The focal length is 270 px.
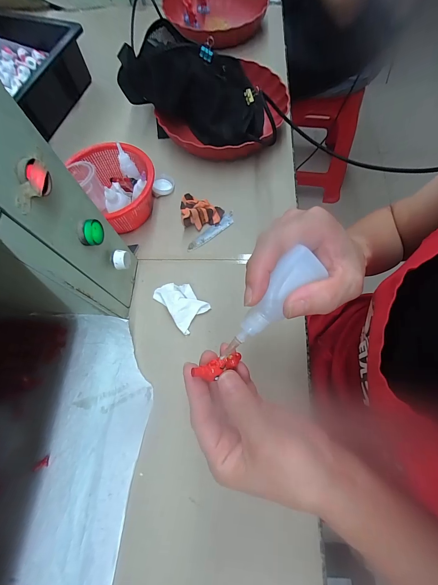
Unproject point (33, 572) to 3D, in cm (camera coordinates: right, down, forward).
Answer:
(-20.0, 30.4, 29.7)

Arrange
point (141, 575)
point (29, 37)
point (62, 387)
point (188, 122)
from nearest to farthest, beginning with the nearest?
point (141, 575) → point (62, 387) → point (188, 122) → point (29, 37)

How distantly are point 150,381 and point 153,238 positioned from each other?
9.38 inches

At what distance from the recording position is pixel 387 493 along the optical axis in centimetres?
20.0

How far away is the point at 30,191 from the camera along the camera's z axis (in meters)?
0.235

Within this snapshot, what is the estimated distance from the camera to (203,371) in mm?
193

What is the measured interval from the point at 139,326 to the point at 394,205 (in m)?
0.391

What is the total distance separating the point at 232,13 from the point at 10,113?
2.875 ft

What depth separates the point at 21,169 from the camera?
229 mm

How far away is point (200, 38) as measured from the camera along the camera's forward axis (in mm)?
621

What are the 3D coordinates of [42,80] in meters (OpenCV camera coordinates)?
(-0.342, -0.411, 0.575)

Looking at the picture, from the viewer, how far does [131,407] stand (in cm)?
36.6

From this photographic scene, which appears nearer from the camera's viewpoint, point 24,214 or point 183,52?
point 24,214

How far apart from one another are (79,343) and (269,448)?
1.055ft

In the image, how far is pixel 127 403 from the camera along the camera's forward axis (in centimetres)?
36.6

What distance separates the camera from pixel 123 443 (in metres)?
0.352

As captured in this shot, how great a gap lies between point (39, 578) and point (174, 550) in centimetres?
14.4

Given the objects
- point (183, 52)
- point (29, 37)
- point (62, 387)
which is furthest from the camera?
point (29, 37)

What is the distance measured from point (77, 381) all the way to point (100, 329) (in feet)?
0.242

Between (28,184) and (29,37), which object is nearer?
(28,184)

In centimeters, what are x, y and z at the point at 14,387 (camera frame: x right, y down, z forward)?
(-27.8, 13.1, 38.5)

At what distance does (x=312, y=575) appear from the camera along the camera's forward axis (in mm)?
285

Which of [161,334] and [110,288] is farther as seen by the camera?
[161,334]
